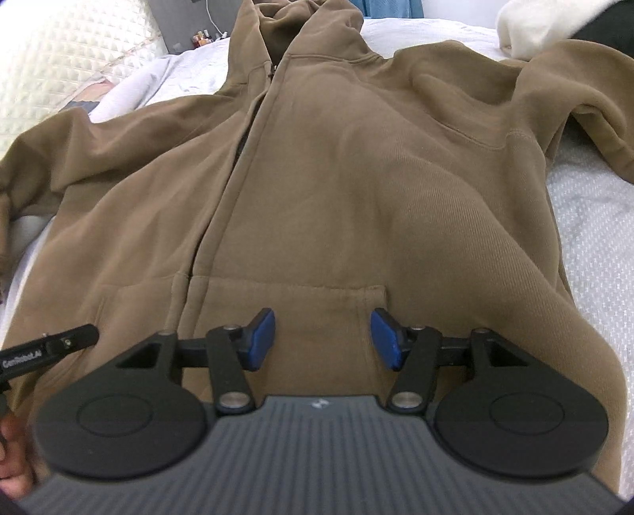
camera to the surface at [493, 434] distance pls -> 42 mm
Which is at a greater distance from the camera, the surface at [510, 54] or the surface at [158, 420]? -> the surface at [510, 54]
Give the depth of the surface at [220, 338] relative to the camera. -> 88 mm
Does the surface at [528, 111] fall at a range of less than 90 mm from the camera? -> no
